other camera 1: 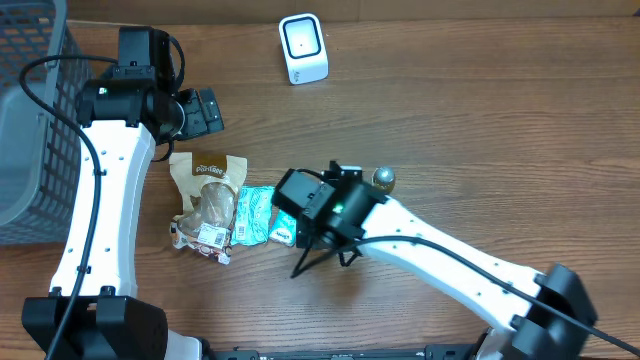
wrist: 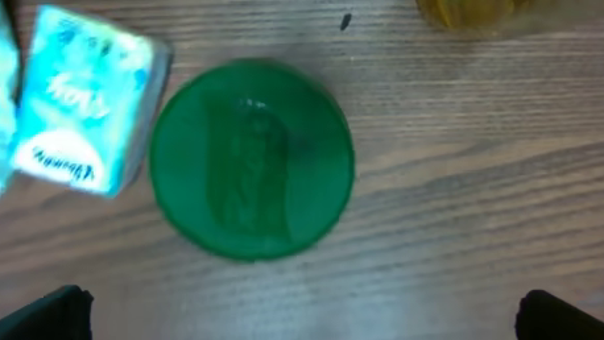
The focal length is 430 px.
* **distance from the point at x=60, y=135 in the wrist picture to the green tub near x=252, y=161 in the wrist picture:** 4.2 in
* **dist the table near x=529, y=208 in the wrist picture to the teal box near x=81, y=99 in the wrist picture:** 8.9 in
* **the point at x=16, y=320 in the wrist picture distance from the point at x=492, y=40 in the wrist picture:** 8.4 in
